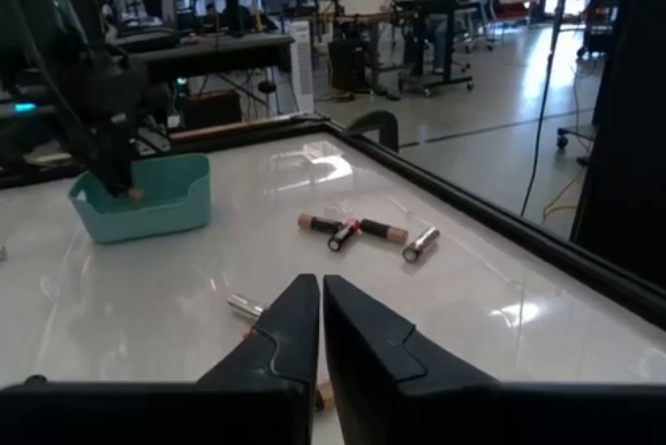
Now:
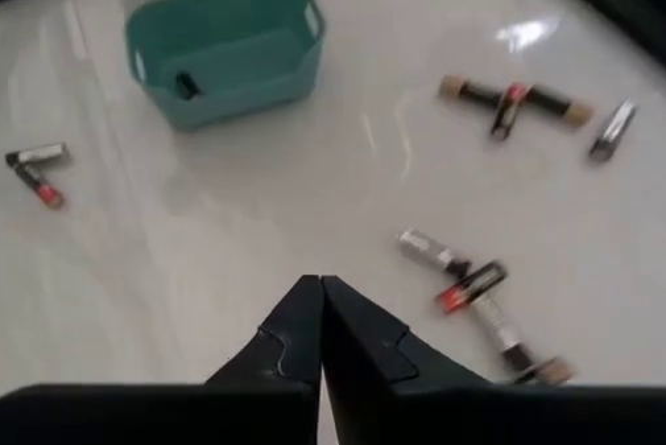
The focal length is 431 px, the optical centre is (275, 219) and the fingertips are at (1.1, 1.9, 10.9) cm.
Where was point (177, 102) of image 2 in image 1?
[98, 215]
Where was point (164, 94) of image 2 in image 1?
[89, 209]
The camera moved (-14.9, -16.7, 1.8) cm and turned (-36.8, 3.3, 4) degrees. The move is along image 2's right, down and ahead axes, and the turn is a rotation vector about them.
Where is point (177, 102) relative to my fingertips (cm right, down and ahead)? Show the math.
In image 1: (98, 215)
Lens distortion: small
With the camera's turn undone = (98, 215) rotated by (36.8, -3.3, -4) degrees = (7, -96)
Disparity in y = -96 − 102 = -198 px
Pixels from centre = -96 − 219 = -315 px
Depth = (focal length × move down − pixels from centre × move ahead) ÷ disparity = (431 × (-16.7) − (-315) × 1.8) ÷ (-198) = (-7197.7 − (-567)) ÷ (-198) = -6630.7 ÷ (-198) = 33.5 cm
Right of the camera = (x − centre x) × depth ÷ focal length = (177 − 275) × 33.5 ÷ 431 = -7.6 cm
Down from the camera = (y − centre y) × depth ÷ focal length = (102 − 219) × 33.5 ÷ 431 = -9.1 cm
Offset = (right, down, depth) − fingertips = (-7.6, -9.1, 33.5) − (1.1, 1.9, 10.9) = (-8.7, -11.0, 22.6) cm
Is that point where the fingertips would close? no
